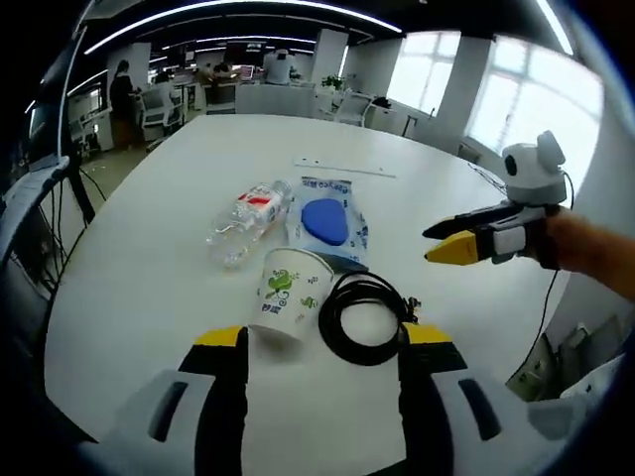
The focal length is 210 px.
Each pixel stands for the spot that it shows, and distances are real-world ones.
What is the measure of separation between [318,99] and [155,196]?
294.8cm

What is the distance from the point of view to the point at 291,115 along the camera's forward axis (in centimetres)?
101.4

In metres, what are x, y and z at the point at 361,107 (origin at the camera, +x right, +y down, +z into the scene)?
(0.477, -1.606, 2.238)

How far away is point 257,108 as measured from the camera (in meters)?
0.931

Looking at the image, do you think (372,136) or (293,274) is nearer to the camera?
(293,274)

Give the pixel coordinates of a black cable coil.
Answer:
(362, 315)

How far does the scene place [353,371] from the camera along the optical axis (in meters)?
0.180

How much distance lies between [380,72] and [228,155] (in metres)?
5.168

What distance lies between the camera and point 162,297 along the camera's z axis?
18.4 cm

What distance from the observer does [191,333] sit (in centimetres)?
16.9

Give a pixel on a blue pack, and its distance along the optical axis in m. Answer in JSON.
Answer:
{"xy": [328, 220], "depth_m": 0.333}

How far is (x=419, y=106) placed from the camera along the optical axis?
2.897 m

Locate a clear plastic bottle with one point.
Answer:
[248, 212]

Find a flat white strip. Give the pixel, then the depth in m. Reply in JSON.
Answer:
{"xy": [342, 169], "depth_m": 0.520}

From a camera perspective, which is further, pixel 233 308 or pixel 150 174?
pixel 150 174

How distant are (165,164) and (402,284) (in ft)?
1.939

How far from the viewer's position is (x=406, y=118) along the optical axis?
9.853 ft

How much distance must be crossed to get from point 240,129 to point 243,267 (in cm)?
62.4

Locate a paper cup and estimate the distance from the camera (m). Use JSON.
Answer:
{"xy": [288, 297], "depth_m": 0.170}

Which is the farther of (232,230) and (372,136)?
(372,136)

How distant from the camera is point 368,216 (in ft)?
1.256

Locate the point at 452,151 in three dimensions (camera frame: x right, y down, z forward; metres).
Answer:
(1.770, -1.157, 2.292)

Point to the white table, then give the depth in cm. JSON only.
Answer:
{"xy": [184, 183], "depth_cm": 35.1}
